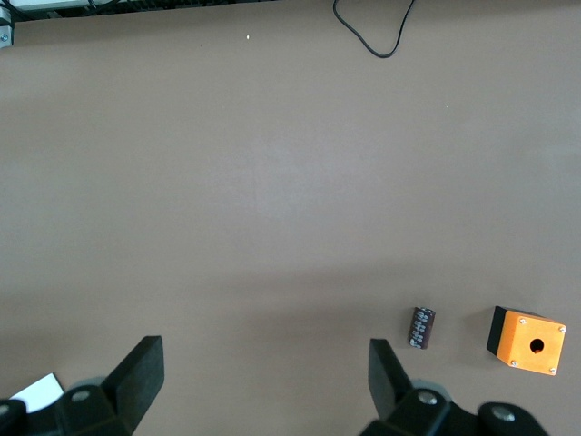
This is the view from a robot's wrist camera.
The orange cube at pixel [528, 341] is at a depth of 52.2 cm.
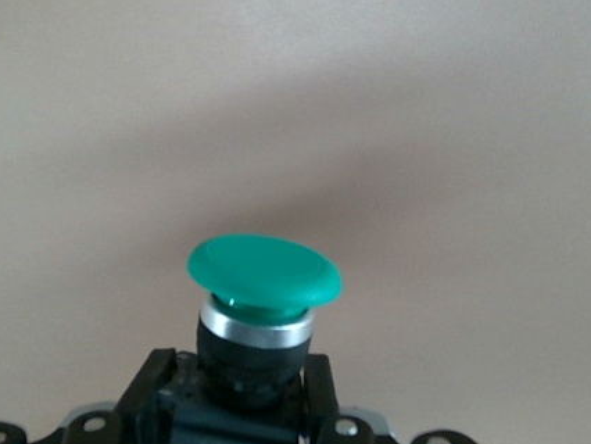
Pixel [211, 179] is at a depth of 38.4 cm.
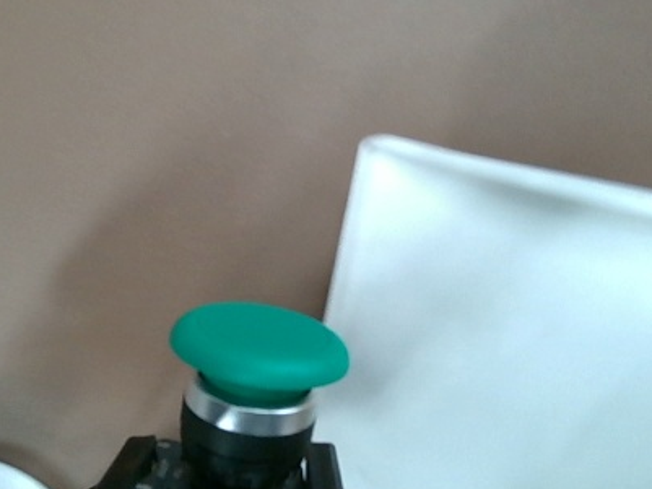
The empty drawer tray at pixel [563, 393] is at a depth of 25.2 cm.
